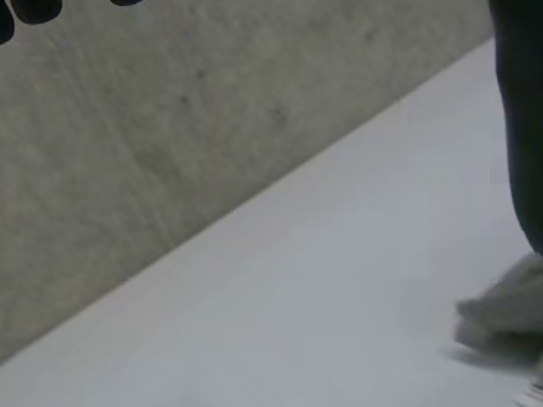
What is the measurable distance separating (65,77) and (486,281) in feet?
1.551

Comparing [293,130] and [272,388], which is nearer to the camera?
[272,388]

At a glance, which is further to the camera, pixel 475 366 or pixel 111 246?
pixel 111 246

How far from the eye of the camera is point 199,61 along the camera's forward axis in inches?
27.72

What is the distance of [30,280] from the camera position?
60.8 cm

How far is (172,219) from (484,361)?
45.0cm

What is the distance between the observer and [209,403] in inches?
14.83

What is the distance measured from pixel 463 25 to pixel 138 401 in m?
0.793

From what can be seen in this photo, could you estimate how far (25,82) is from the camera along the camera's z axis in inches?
23.37

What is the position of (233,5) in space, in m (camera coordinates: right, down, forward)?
(-0.050, -0.254, 0.727)

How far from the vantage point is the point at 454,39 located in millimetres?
940

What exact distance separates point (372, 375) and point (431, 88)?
23.79 inches

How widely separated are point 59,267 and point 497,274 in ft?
1.474

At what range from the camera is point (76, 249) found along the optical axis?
2.077 ft

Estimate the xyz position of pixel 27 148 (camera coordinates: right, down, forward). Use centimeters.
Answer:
(-26.3, -5.9, 59.9)

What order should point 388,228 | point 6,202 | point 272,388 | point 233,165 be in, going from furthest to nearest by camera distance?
point 233,165, point 6,202, point 388,228, point 272,388

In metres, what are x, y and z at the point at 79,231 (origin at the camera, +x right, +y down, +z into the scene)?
(-0.216, 0.032, 0.634)

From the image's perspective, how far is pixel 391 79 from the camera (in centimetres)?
87.1

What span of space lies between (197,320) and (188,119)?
0.293 meters

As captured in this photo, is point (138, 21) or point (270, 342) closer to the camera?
point (270, 342)

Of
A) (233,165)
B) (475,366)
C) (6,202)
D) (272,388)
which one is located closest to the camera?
(475,366)

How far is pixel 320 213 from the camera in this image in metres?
0.587

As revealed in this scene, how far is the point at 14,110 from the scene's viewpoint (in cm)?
58.9
